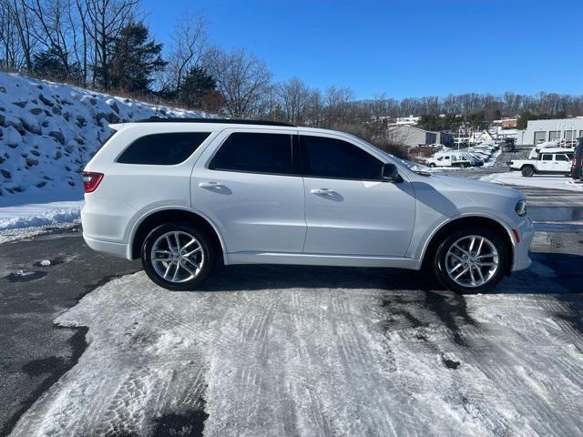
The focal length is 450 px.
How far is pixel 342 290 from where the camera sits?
4848 mm

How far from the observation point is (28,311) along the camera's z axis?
4258mm

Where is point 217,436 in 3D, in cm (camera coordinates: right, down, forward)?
(-42, 122, 251)

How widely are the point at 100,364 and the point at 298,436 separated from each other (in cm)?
163

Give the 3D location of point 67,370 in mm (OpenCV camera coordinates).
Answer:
(-1596, 1082, 3201)

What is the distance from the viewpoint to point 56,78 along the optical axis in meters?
19.5

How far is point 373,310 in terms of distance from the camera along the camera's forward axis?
4316mm

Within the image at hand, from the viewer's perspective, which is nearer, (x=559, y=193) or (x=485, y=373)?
(x=485, y=373)

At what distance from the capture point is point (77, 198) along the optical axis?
11.7 m

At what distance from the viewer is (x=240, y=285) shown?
500 cm

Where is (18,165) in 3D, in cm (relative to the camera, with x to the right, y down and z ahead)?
(-746, -146, 1227)

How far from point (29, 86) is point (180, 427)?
53.5 feet

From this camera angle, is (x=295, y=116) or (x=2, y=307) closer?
(x=2, y=307)

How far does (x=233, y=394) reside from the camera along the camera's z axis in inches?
114

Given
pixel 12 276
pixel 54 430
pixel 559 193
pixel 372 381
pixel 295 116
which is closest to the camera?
pixel 54 430

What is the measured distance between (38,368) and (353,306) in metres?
2.71

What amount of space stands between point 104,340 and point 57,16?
40140mm

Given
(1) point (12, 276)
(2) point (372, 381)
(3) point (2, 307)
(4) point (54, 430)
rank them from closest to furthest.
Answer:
(4) point (54, 430) < (2) point (372, 381) < (3) point (2, 307) < (1) point (12, 276)

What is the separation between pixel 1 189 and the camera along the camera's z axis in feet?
35.9

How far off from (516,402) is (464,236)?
2164 millimetres

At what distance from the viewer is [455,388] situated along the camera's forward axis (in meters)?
2.99

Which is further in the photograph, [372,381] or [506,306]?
[506,306]

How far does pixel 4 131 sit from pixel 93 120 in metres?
4.02
